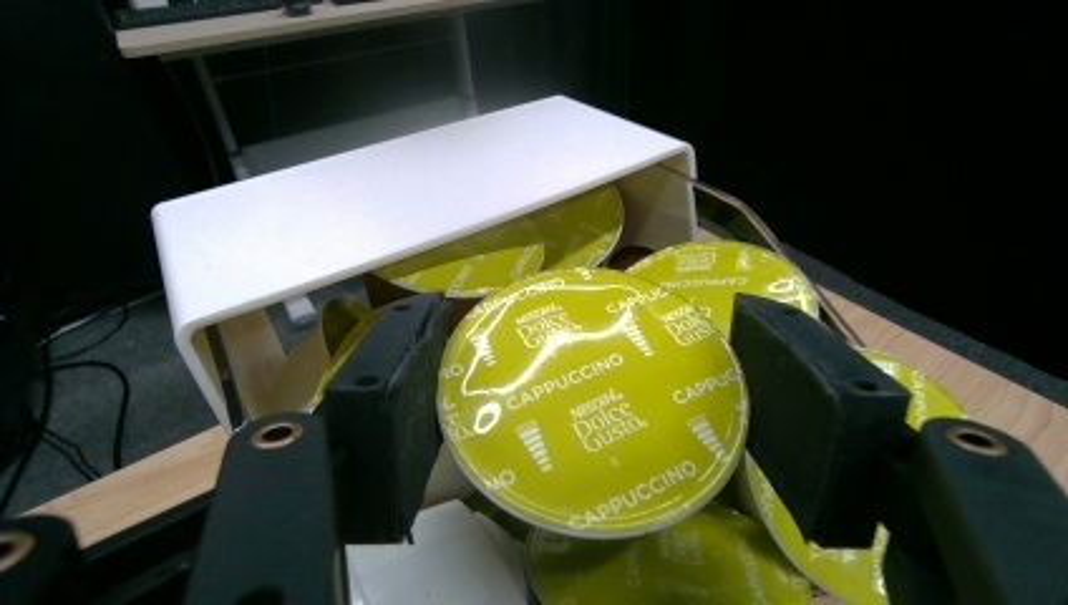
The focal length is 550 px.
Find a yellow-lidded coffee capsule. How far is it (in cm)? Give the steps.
Location: (595, 404)
Edges: (439, 402), (746, 402)
Span in the image = 746 − 439 = 307 px
Actual span ≈ 4.9 cm
Distance = focal length × actual span / span in the image = 550 × 4.9 / 307 = 8.8 cm
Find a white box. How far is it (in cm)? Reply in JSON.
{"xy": [265, 238], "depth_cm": 12.7}
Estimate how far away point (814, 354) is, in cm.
7.7
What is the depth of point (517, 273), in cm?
14.5
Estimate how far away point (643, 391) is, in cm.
8.6
